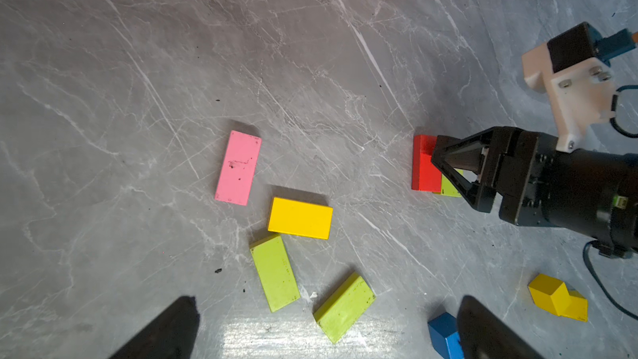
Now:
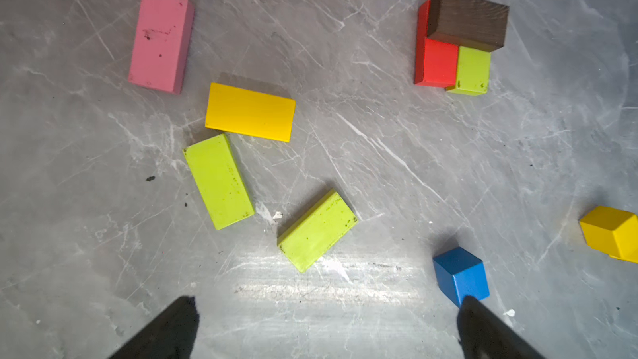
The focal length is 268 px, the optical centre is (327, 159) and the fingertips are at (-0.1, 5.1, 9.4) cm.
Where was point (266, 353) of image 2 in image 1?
out of view
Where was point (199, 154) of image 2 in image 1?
[262, 252]
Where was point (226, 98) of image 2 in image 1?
[284, 209]
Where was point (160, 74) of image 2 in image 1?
[238, 193]
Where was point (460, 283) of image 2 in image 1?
[451, 343]
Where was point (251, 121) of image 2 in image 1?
[301, 225]
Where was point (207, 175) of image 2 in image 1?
[268, 268]
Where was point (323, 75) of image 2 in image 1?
[349, 185]
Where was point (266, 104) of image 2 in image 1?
[312, 212]
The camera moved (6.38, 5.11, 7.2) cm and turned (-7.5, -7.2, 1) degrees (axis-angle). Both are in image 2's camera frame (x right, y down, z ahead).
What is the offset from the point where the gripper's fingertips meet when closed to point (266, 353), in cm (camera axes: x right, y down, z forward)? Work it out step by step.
Same point in image 1: out of view, so can't triangulate
Estimated depth ~ 22.5 cm
Right of the camera ~ -5.1 cm
Down from the camera ~ 15.3 cm
From the fingertips = (right, down, depth) - fingertips = (-5.1, 15.3, 22.5) - (-0.1, 5.1, 9.4) = (-5.0, 10.2, 13.1) cm
Between the fingers? no
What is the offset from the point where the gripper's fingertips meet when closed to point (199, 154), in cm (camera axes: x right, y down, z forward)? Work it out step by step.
Same point in image 1: (262, 252)
Lens distortion: small
With the camera's turn undone = (262, 252) rotated by (7.5, 7.2, -1) degrees = (300, 213)
Shift in x = 300 - 199 = 101 px
Pixels from centre = 300 - 327 = -27 px
Depth = (focal length * move right - pixels from centre * move ahead) / shift = (268 * 6.38 - (-27) * 7.2) / 101 = (1709.84 - (-194.4)) / 101 = 1904.24 / 101 = 18.9 cm
Right of the camera = (x - centre x) * depth / focal length = (199 - 327) * 18.9 / 268 = -9.0 cm
Down from the camera = (y - centre y) * depth / focal length = (154 - 159) * 18.9 / 268 = -0.4 cm
From the fingertips = (right, down, depth) - fingertips = (-9.0, -0.4, 18.9) - (-0.1, 5.1, 9.4) = (-8.9, -5.5, 9.5) cm
Between the fingers? no
